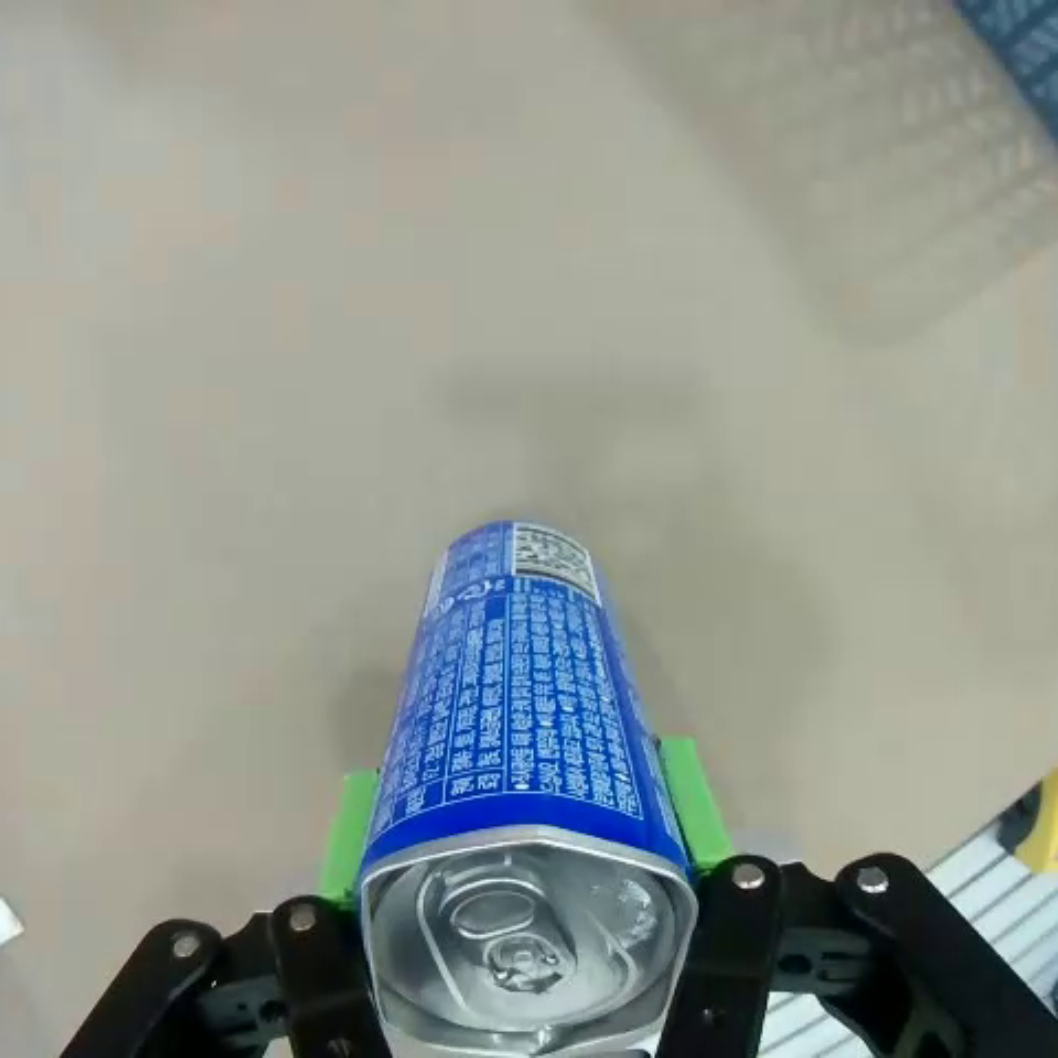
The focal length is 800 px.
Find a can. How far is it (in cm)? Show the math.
Pixel: (516, 706)
Edge pixels: (372, 813), (659, 768)
Apparent size = sqrt((659 - 372)^2 + (813 - 768)^2) = 291 px
Real size: about 4.5 cm
Depth = focal length * real size / apparent size = 800 * 4.5 / 291 = 12.4 cm
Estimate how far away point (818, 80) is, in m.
0.234
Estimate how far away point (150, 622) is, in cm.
25.2
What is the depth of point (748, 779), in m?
0.257
